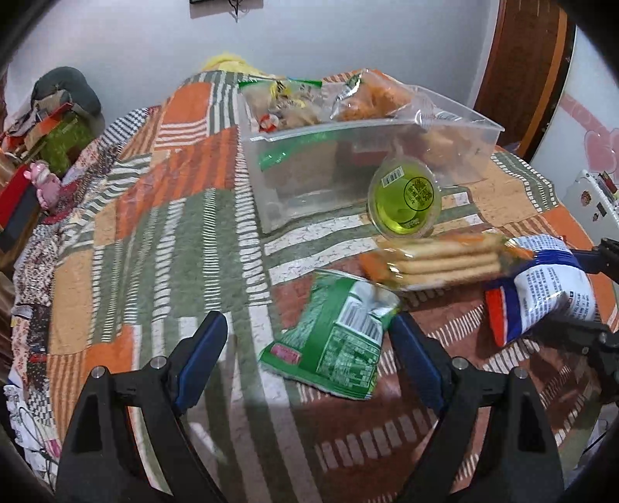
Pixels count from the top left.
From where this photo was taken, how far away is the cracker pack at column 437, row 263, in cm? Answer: roughly 10.4 cm
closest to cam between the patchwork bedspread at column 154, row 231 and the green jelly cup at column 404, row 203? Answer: the green jelly cup
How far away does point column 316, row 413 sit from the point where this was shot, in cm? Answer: roughly 9.6 cm
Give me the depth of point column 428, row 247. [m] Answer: roughly 0.106 m
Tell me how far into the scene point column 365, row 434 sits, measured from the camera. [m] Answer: roughly 0.084 m
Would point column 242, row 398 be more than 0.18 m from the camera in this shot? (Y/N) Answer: N
